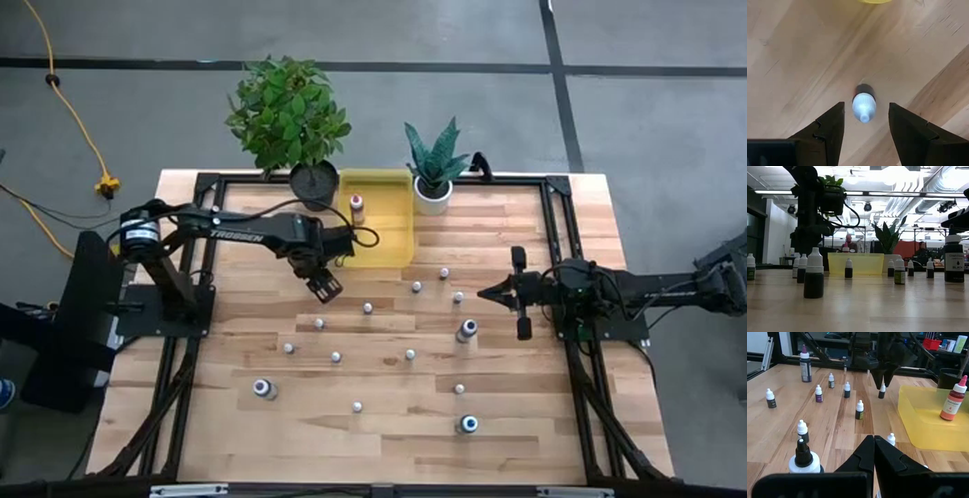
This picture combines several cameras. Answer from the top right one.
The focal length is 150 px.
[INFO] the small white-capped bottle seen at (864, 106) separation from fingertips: 0.01 meters
